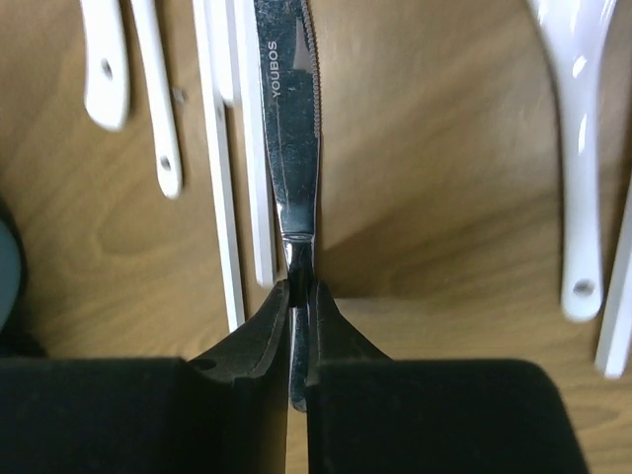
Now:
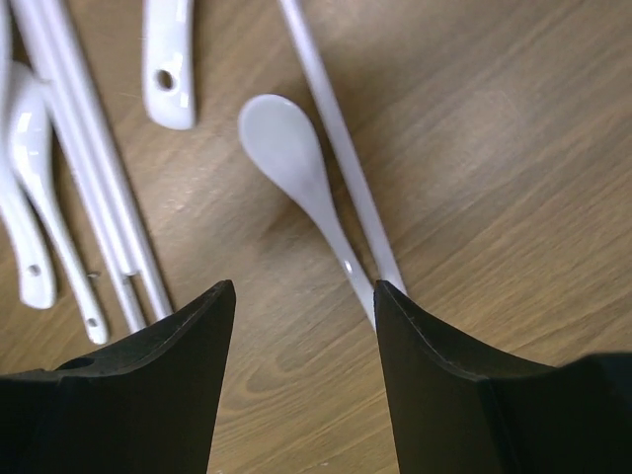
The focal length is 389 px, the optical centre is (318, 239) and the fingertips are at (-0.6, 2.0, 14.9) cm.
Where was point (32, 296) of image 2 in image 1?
[97, 107]
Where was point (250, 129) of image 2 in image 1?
out of view
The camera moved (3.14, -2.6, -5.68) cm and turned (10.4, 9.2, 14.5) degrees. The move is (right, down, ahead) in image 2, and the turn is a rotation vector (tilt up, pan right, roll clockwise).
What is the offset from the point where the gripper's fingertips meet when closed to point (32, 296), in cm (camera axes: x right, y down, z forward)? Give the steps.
Same point in image 1: (97, 107)
Lens distortion: small
Corrected for the turn = (97, 107) rotated by (-10.4, -9.2, -14.5) degrees = (-5, 242)
Disparity in y = 242 - 296 = -54 px
Pixels from centre = 242 - 239 = 3 px
Depth = (focal length · move down - pixels from centre · move ahead) / disparity = (389 · (-2.6) - 3 · (-5.68)) / (-54) = (-1011.4 - (-17.04)) / (-54) = -994.36 / (-54) = 18.4 cm
Right of the camera ≈ -13.8 cm
Down from the camera ≈ 2.8 cm
Offset = (right, down, depth) - fingertips = (-13.8, 2.8, 18.4) - (-0.6, 2.0, 14.9) = (-13.2, 0.8, 3.5) cm
Would closing now pinch that exact spot? no
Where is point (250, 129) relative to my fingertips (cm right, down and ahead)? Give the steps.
Same point in image 1: out of view, so can't triangulate
Depth ≈ 14.5 cm
Right of the camera = (x - centre x) · depth / focal length = (250 - 318) · 14.5 / 389 = -2.5 cm
Down from the camera = (y - centre y) · depth / focal length = (129 - 239) · 14.5 / 389 = -4.1 cm
Offset = (right, down, depth) - fingertips = (-2.5, -4.1, 14.5) - (-0.6, 2.0, 14.9) = (-1.9, -6.1, -0.4) cm
Would closing now pinch that exact spot? no
